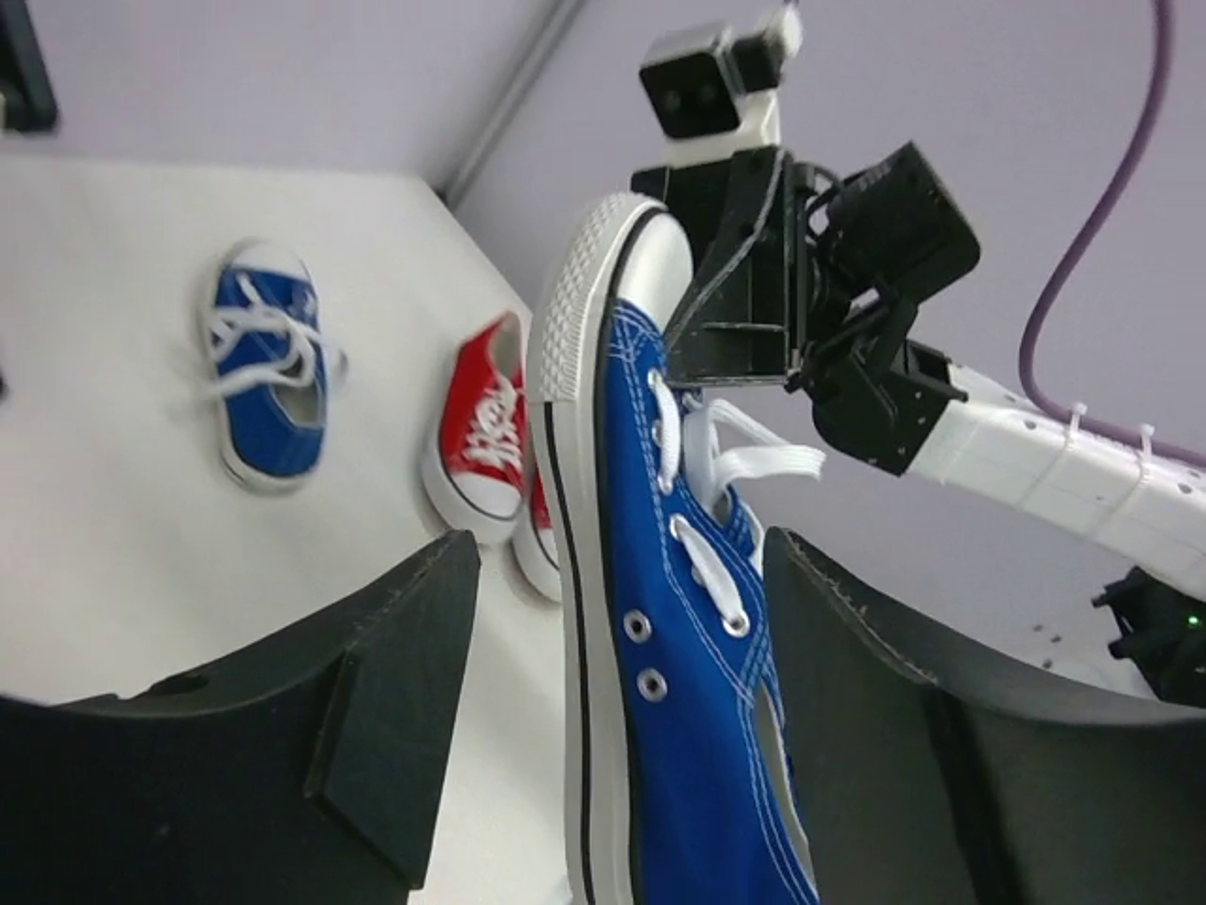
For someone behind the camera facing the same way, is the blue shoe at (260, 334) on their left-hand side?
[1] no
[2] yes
2
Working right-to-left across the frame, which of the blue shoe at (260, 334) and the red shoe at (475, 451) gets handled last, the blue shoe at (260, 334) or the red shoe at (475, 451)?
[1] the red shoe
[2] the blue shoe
2
